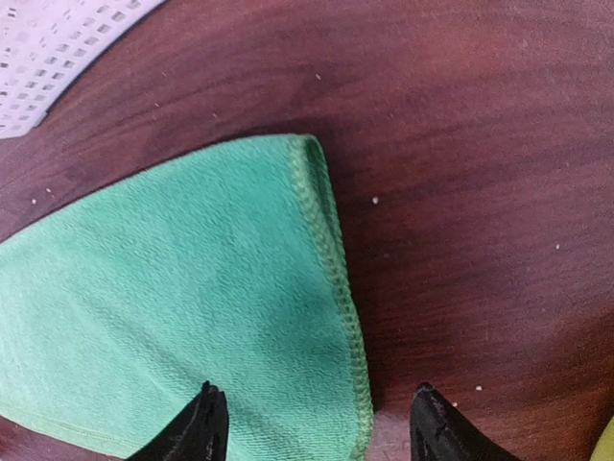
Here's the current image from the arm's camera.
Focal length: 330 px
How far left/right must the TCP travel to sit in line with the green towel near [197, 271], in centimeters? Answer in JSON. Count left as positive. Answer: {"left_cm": 5.0}
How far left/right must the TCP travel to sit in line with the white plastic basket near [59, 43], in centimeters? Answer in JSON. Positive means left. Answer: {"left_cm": 13.3}
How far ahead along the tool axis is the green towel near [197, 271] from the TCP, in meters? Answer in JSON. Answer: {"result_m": 0.050}
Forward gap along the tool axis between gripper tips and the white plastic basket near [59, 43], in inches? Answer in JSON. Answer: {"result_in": 3.1}
